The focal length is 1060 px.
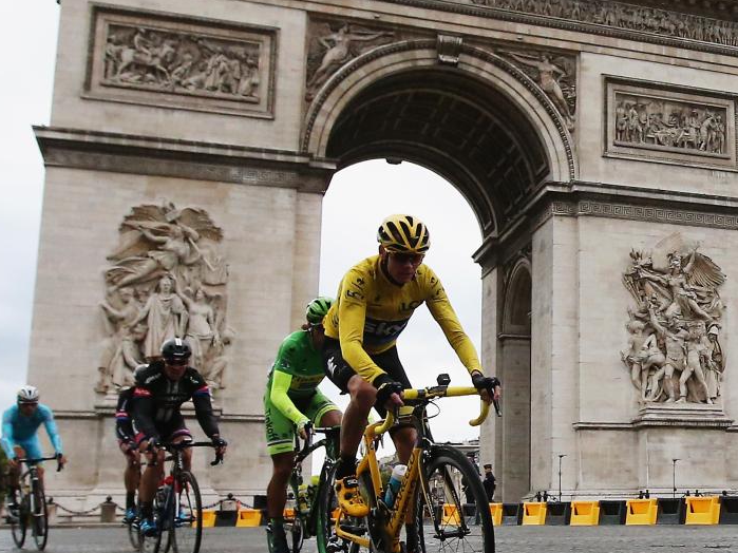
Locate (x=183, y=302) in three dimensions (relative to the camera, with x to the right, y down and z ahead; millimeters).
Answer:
(-4098, 570, 23489)

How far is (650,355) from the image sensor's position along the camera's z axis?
26.2m

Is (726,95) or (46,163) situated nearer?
(46,163)

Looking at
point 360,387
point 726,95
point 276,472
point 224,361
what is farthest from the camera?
point 726,95

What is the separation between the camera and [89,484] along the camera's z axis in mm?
22468

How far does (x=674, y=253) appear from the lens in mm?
27019

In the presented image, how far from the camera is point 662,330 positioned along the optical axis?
26377 mm

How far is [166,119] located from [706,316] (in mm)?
14176

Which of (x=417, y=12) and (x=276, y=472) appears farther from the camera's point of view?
(x=417, y=12)

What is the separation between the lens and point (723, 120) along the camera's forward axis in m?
28.5

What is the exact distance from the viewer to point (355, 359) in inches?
221

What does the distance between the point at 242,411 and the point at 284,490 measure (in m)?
16.2

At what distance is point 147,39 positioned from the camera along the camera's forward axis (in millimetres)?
24613

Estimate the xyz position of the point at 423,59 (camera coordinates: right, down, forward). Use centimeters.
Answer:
(139, -548, 2670)

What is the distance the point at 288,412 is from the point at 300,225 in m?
18.1

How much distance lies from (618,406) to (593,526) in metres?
7.44

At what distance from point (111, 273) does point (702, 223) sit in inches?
591

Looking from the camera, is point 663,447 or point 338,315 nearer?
point 338,315

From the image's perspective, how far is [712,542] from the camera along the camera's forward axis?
11282 millimetres

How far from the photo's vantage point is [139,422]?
29.5 feet

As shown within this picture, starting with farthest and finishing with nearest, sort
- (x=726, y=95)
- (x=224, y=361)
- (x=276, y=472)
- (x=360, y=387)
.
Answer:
1. (x=726, y=95)
2. (x=224, y=361)
3. (x=276, y=472)
4. (x=360, y=387)

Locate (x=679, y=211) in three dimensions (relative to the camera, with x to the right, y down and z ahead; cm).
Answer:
(805, -168, 2738)

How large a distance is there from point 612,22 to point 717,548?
20.4 metres
